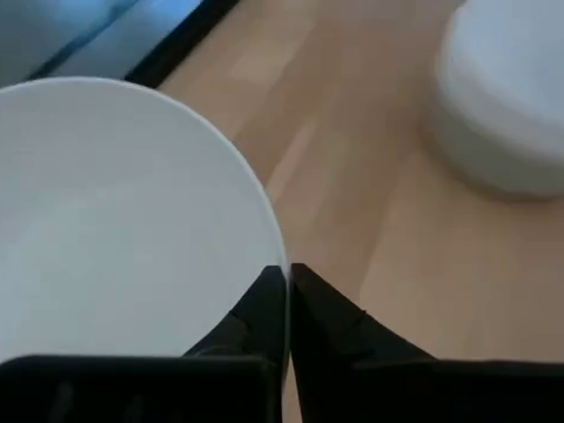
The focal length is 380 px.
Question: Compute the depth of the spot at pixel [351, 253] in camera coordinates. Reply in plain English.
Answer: The range from the camera to the spot at pixel [351, 253] is 267 millimetres.

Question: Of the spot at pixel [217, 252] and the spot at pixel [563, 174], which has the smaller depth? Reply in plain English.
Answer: Comparing the spot at pixel [217, 252] and the spot at pixel [563, 174], the smaller distance from the camera belongs to the spot at pixel [217, 252].

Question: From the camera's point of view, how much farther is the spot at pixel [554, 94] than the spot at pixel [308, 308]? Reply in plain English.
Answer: The depth of the spot at pixel [554, 94] minus the depth of the spot at pixel [308, 308] comes out to 176 millimetres.

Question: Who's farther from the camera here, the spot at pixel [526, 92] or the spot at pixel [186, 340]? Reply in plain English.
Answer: As for the spot at pixel [526, 92] and the spot at pixel [186, 340], the farther away is the spot at pixel [526, 92].

